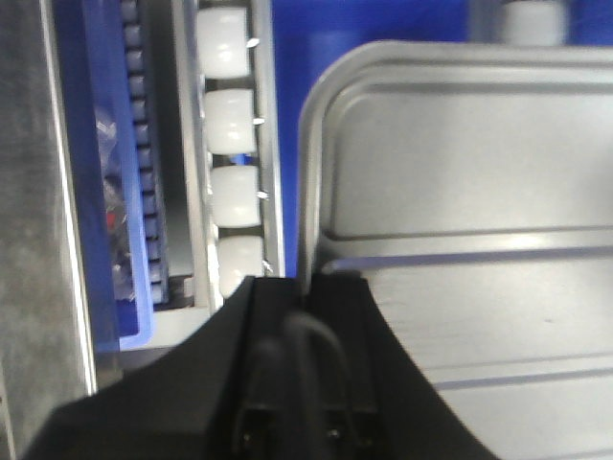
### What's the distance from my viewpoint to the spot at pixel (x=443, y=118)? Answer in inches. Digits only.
4.6

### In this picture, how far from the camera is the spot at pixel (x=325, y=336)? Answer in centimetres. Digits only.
9.2

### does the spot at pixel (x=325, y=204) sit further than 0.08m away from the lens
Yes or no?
yes

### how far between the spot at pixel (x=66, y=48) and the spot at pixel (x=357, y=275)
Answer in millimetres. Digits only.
157

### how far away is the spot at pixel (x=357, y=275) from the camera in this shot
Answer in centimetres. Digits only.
12.8

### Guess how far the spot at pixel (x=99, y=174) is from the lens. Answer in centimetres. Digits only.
21.6

